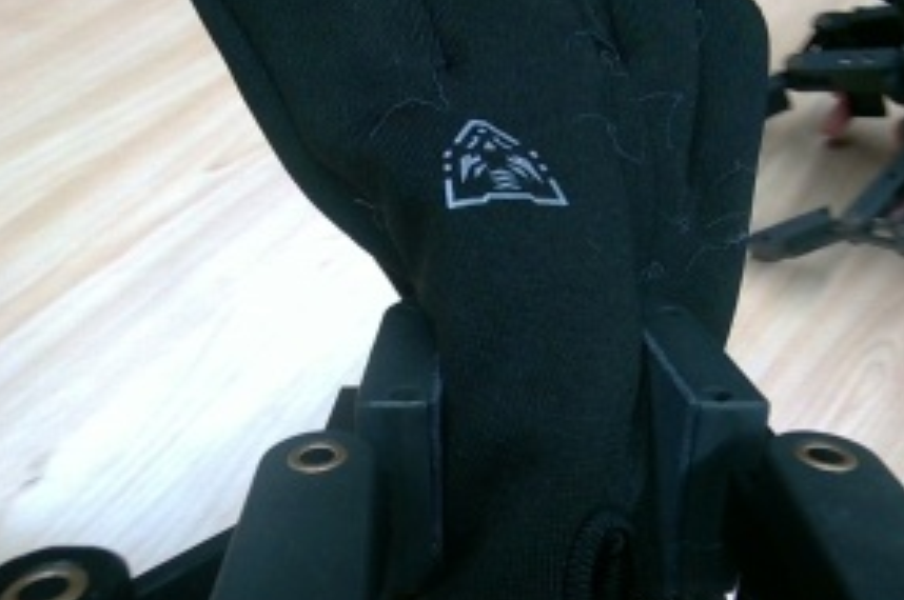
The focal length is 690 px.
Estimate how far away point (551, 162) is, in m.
0.096
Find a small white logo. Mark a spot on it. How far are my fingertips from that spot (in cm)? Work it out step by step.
Where the fingertips would meet: pixel (517, 333), depth ≈ 10.8 cm
Small white logo: pixel (494, 168), depth ≈ 9.5 cm
Forward = object depth - fingertip depth = 9.5 - 10.8 = -1.3 cm
Right of the fingertips ≈ -0.4 cm
Down from the fingertips ≈ -2.2 cm
Distance = sqrt(forward^2 + right^2 + down^2) = sqrt((-1.3)^2 + (-0.4)^2 + (-2.2)^2) = 2.6 cm
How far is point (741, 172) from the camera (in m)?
0.120
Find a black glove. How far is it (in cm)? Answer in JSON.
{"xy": [513, 124], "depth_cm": 9.7}
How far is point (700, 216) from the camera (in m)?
0.119
